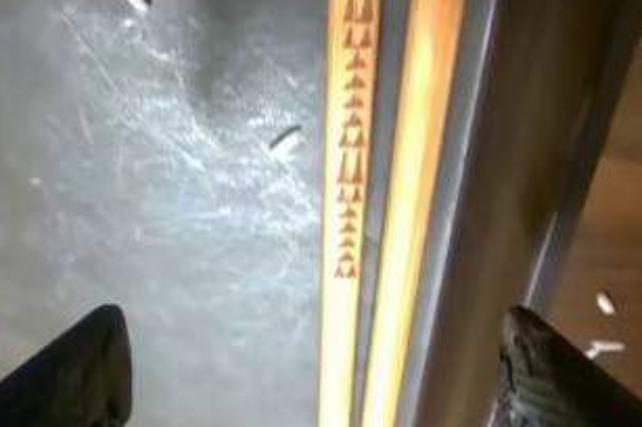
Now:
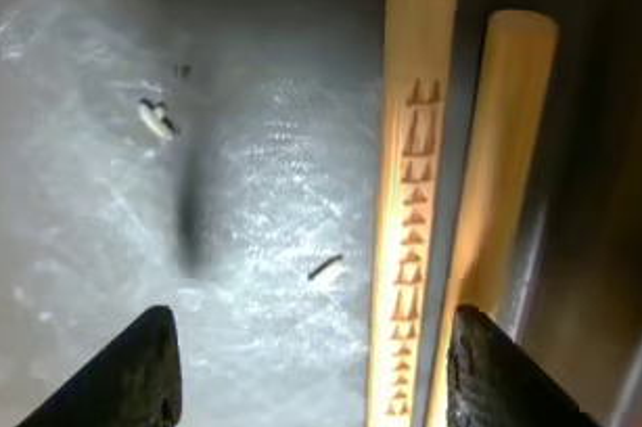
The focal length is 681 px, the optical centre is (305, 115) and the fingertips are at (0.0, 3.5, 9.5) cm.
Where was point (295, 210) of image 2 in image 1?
[257, 80]
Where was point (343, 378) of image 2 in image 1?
[302, 247]
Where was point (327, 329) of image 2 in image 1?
[286, 198]
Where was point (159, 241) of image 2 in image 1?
[136, 109]
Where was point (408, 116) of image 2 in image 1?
out of view
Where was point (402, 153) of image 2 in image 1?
[343, 20]
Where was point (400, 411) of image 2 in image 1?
[348, 273]
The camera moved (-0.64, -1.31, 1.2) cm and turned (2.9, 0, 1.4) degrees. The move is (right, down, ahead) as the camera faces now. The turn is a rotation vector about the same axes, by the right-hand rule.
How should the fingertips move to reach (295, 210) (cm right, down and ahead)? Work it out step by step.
Match in image 1: (257, 80)
Lens distortion: small
Without the rotation = (257, 80) rotated by (-2.9, 0, -1.4) degrees = (257, 116)
Parallax in y = 116 - 210 = -94 px
Pixels from centre = 116 - 115 = 1 px
Depth = (focal length * move down - pixels from centre * move ahead) / parallax = (681 * (-1.31) - 1 * 1.2) / (-94) = (-892.11 - 1.2) / (-94) = -893.31 / (-94) = 9.5 cm
Right of the camera = (x - centre x) * depth / focal length = (295 - 305) * 9.5 / 681 = -0.1 cm
Down from the camera = (y - centre y) * depth / focal length = (210 - 115) * 9.5 / 681 = 1.3 cm
Offset = (right, down, depth) - fingertips = (-0.1, 1.3, 9.5) - (0.0, 3.5, 9.5) = (-0.1, -2.2, 0.0) cm
Would the fingertips close on that exact spot? no
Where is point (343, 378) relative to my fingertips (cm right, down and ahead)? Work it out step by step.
Match in image 1: (302, 247)
Lens distortion: small
Without the rotation = (302, 247) rotated by (-2.9, 0, -1.4) degrees = (306, 283)
Parallax in y = 283 - 378 = -95 px
Pixels from centre = 283 - 115 = 168 px
Depth = (focal length * move down - pixels from centre * move ahead) / parallax = (681 * (-1.31) - 168 * 1.2) / (-95) = (-892.11 - 201.6) / (-95) = -1093.71 / (-95) = 11.5 cm
Right of the camera = (x - centre x) * depth / focal length = (343 - 305) * 11.5 / 681 = 0.6 cm
Down from the camera = (y - centre y) * depth / focal length = (378 - 115) * 11.5 / 681 = 4.4 cm
Offset = (right, down, depth) - fingertips = (0.6, 4.4, 11.5) - (0.0, 3.5, 9.5) = (0.6, 0.9, 2.0) cm
Would the fingertips close on that exact spot? maybe
